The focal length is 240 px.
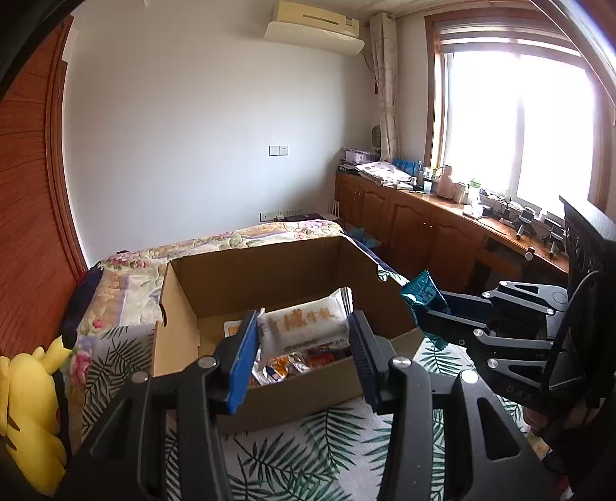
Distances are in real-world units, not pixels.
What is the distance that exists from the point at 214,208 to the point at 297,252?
172.3 cm

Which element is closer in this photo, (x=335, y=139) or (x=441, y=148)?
(x=441, y=148)

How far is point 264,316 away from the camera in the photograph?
0.111 m

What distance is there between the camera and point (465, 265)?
1.144 meters

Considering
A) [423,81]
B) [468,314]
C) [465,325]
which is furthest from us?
[423,81]

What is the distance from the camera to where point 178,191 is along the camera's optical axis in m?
1.678

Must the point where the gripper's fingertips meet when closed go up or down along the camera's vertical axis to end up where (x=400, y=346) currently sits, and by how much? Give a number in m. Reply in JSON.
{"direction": "down", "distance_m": 0.064}

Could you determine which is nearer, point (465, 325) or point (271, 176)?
point (465, 325)

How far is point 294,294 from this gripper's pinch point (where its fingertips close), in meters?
0.311

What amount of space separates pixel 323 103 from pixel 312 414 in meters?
2.224

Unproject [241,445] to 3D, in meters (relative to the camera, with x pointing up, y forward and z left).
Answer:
(-0.221, 0.202, 0.076)

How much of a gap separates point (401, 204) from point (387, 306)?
4.615ft

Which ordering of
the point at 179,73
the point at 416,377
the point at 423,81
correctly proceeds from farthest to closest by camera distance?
1. the point at 423,81
2. the point at 179,73
3. the point at 416,377

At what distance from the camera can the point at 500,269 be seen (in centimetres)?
93.2

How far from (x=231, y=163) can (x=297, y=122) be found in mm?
668

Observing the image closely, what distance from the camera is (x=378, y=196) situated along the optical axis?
174.2 centimetres

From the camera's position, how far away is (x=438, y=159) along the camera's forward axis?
5.308 feet

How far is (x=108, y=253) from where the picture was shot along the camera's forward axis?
1573mm

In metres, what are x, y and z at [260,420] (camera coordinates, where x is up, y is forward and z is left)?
(-0.177, 0.207, 0.050)

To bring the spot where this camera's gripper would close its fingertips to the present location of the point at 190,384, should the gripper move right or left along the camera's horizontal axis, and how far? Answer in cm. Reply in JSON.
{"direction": "left", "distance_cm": 3.8}

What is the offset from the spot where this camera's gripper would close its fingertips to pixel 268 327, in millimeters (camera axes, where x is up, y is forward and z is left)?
(1, -23, 18)

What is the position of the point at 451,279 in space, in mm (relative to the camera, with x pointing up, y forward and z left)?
(-148, 1259, -892)

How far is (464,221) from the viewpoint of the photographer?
3.612ft

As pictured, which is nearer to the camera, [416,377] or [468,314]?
[416,377]

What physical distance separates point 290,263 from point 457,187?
1506mm

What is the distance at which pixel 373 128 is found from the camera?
2.112m

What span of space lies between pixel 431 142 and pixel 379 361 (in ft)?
6.554
